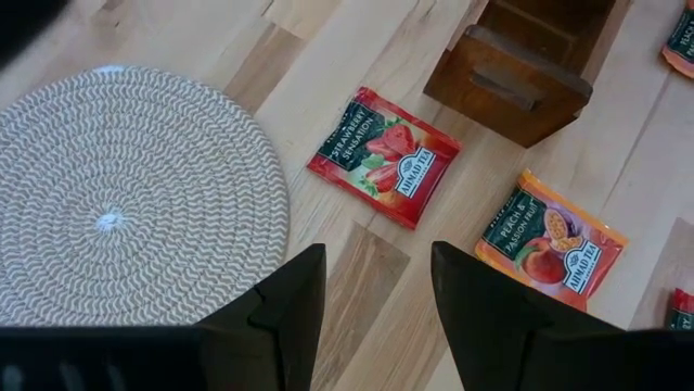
Is the red strawberry sachet at x=386, y=155 on the gripper's right or left side?
right

Say how far the tool tip is from the round white woven disc at x=145, y=213. Give it in metres. Just the number.
0.157

What is the distance between the camera and the red strawberry sachet at x=386, y=155? Give it in metres. Just the number.
0.216

From the gripper's perspective, how far above or below its aim is the red strawberry sachet at x=386, y=155? Give it in metres. Just the number. Positive means up.
0.006

